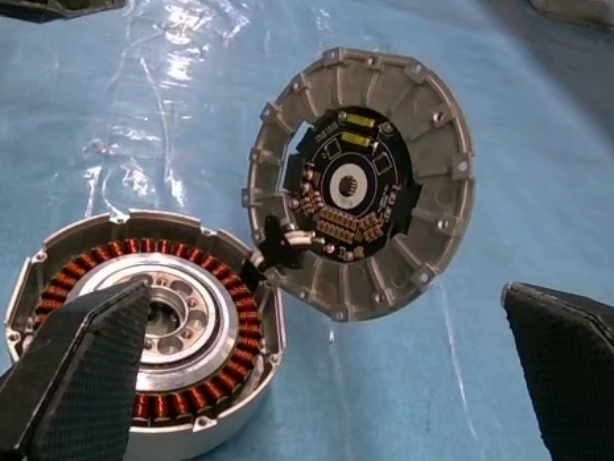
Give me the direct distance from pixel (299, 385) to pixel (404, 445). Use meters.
0.048 m
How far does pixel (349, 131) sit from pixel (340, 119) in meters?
0.006 m
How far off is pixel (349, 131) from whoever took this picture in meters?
0.185 m
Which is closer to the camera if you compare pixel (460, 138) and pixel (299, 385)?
Pixel (460, 138)
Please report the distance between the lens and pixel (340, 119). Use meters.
0.188 m
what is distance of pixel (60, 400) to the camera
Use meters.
0.061 m
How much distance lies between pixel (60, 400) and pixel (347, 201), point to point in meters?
0.136 m
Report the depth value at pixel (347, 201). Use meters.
0.186 m
